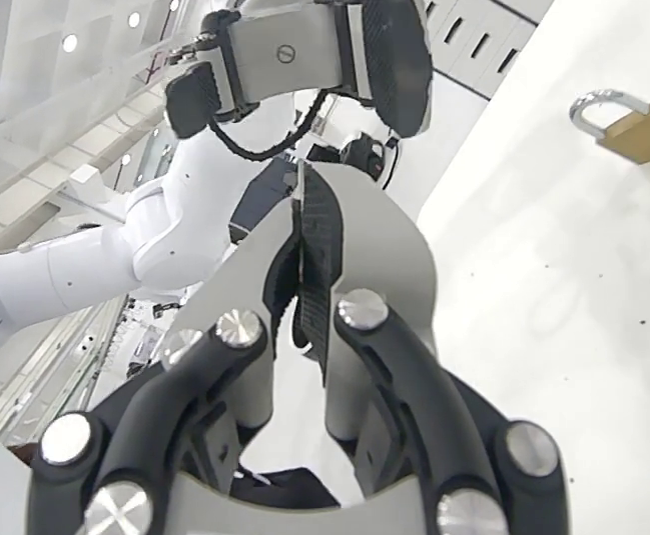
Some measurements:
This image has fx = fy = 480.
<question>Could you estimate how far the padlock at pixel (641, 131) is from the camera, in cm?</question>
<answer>About 28 centimetres from the camera.</answer>
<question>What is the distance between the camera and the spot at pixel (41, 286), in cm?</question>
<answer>Roughly 55 centimetres.</answer>
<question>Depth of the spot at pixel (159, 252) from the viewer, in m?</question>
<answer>I'd estimate 0.52 metres.</answer>
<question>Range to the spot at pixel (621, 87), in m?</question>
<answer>That's 0.35 metres.</answer>
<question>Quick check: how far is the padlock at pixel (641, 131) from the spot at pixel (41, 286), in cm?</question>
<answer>roughly 60 centimetres</answer>
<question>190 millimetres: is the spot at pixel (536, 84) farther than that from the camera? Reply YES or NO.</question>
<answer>YES.</answer>
